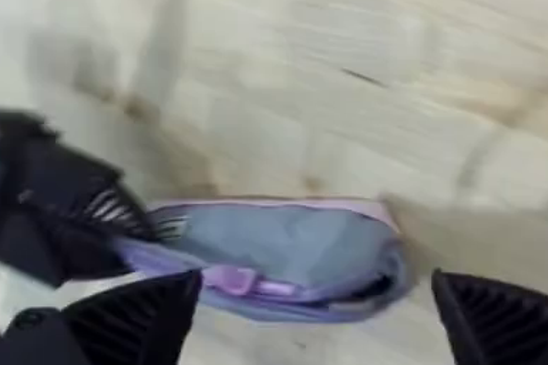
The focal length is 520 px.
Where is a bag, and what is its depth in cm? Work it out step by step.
Location: (301, 263)
Edges: (122, 258), (404, 261)
Span in pixels = √((404 − 122)² + (261 − 258)²) = 282 px
Actual span ≈ 18.8 cm
Depth = focal length × actual span / span in pixels = 520 × 18.8 / 282 = 34.7 cm
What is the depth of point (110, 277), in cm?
36.3
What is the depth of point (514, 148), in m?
0.333
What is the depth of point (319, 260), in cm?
31.6
